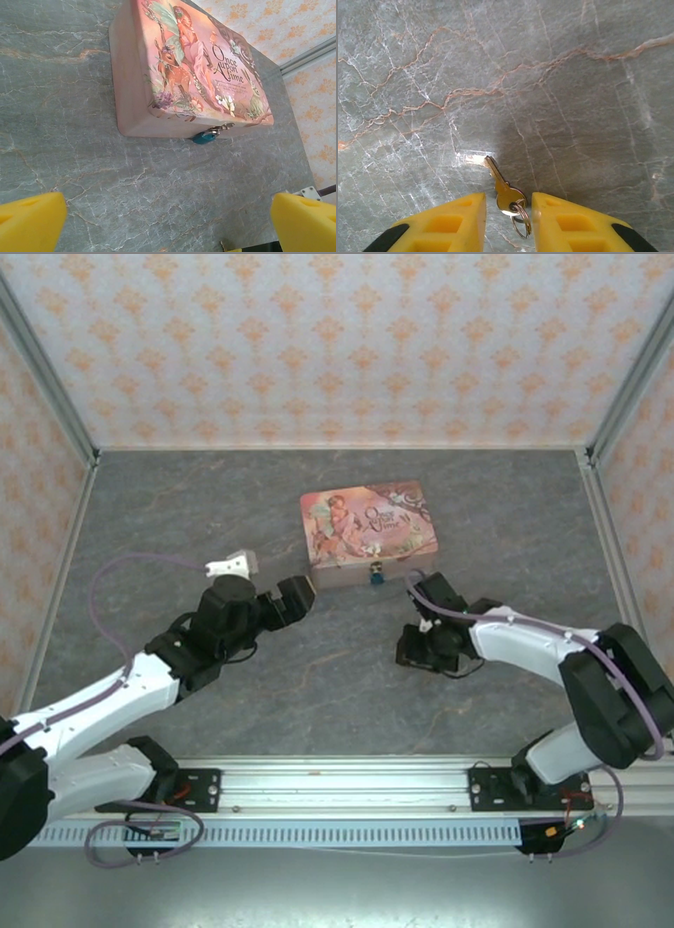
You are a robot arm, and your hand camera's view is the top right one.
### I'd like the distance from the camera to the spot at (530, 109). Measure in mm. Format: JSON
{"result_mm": 80}

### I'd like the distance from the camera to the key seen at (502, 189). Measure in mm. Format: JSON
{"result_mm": 95}

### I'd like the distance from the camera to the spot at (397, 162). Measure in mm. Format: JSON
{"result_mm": 116}

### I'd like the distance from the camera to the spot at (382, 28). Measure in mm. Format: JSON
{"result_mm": 93}

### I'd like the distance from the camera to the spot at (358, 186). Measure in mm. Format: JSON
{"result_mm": 137}

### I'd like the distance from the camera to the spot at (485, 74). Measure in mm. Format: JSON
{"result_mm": 82}

